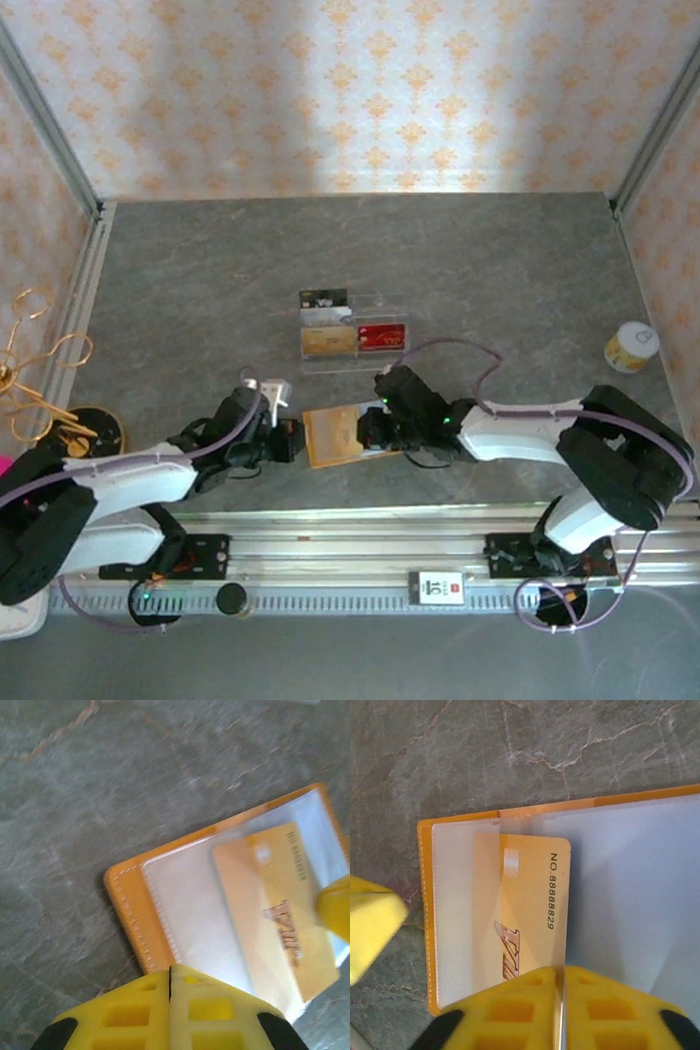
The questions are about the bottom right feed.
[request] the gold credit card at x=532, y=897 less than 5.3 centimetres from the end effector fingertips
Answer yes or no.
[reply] yes
